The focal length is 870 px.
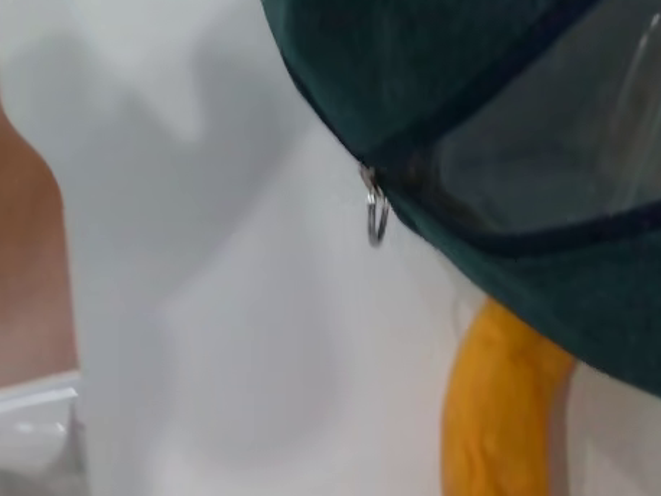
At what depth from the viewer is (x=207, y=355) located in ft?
1.13

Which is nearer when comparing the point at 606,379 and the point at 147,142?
the point at 606,379

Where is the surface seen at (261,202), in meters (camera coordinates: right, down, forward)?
(-0.028, -0.019, 0.360)

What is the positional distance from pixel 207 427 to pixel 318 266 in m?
0.07

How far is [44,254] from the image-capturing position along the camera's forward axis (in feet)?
4.34

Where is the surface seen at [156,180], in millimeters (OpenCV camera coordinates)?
(-74, -29, 372)

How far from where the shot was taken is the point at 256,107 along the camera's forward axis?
37.5 cm

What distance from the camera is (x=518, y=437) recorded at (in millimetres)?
293

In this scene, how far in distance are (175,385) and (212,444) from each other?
28mm

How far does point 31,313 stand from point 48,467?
19.53 inches

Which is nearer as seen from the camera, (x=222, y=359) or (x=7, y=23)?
(x=222, y=359)

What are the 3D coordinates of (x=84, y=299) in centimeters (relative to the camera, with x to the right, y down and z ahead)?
(-10.1, 2.1, 36.1)

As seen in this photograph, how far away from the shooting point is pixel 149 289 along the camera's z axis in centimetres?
35.7

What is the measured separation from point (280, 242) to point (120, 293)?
0.227ft

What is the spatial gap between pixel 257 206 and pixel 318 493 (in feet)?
0.38

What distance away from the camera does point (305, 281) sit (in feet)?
1.14

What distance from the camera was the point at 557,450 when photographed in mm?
316

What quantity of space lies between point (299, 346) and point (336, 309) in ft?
0.07

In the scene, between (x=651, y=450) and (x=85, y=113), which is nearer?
(x=651, y=450)

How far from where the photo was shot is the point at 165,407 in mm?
342

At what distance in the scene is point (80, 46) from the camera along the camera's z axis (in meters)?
0.40
